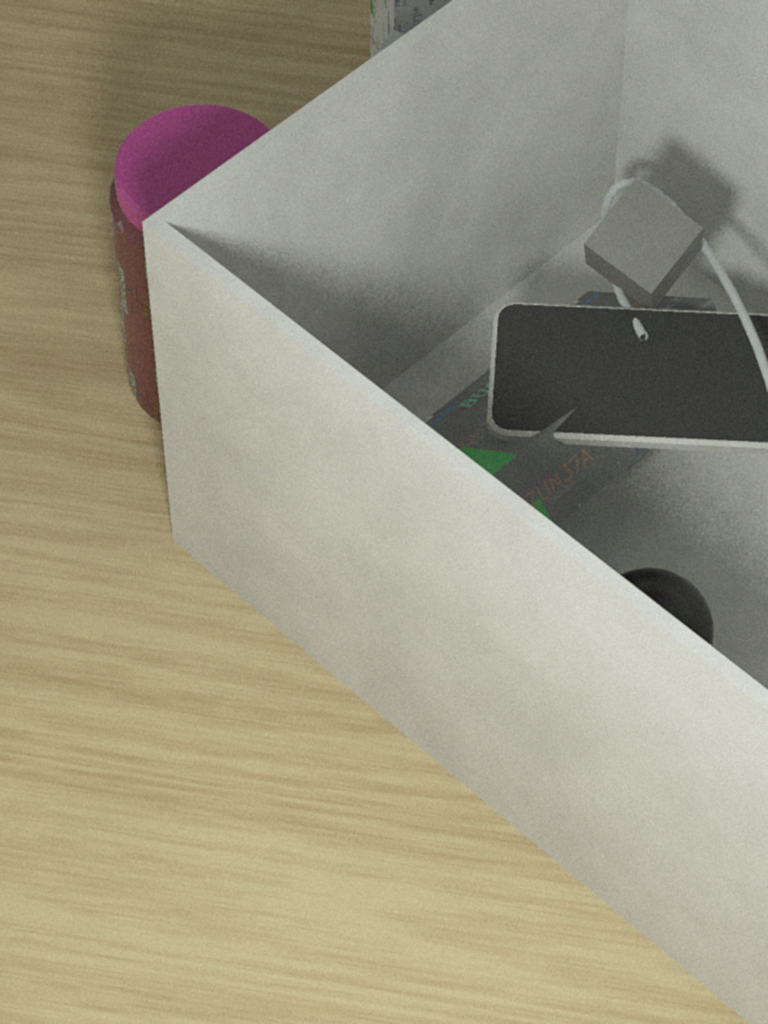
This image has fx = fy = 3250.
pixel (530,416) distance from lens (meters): 1.44
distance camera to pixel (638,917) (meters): 1.37
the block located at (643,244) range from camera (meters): 1.44
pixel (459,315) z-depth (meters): 1.57
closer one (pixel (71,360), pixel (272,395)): pixel (272,395)
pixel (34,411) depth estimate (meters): 1.55
